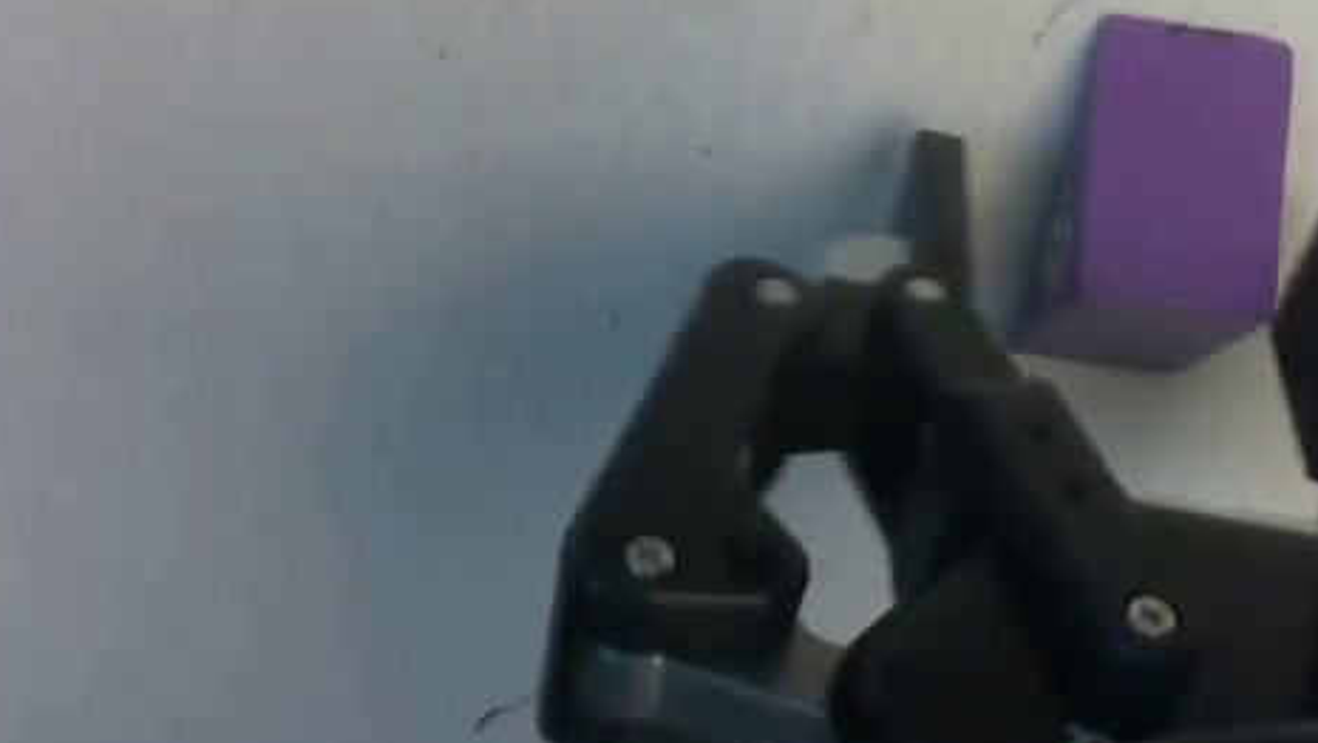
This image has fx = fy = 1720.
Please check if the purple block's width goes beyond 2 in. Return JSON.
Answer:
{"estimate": false}
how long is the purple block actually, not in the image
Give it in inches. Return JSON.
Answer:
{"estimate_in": 2.1}
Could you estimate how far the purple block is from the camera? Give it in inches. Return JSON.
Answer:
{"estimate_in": 9.4}
